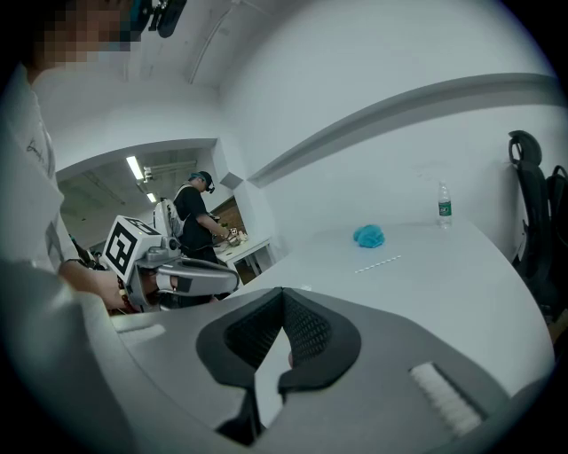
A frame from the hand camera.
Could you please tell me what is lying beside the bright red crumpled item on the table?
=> The crumpled item is blue, not red; a thin, pale, straw-like strip lies near it.
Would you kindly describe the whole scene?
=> This is a wide-angle view of a white room, with a gripper's dark textured jaws in the foreground and a white table beyond them. A few items rest on the table, and a chair stands at the right. On the left, someone is close to the camera near a device bearing a black-and-white marker, while another person works at a table in the background.
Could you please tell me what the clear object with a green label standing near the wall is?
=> It is a plastic bottle.
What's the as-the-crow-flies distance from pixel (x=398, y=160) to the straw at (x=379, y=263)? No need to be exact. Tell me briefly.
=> The Euclidean distance from pixel (x=398, y=160) to the straw at (x=379, y=263) measures 693 millimeters.
